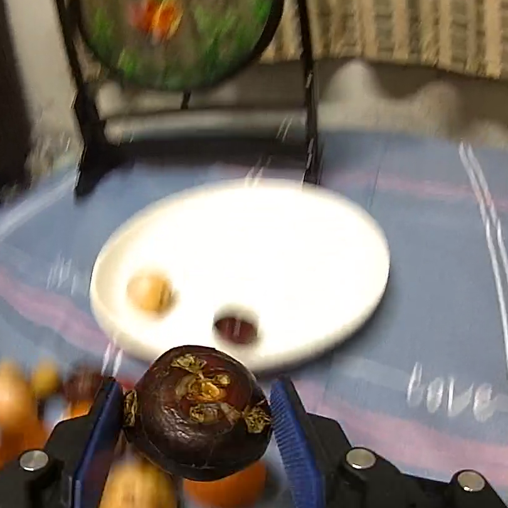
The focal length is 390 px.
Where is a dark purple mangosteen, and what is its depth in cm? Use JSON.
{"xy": [199, 419], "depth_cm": 10.9}
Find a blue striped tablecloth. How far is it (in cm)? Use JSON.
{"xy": [487, 318], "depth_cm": 24.4}
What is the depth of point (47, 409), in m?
0.267
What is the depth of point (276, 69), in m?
0.964
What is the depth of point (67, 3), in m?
0.422
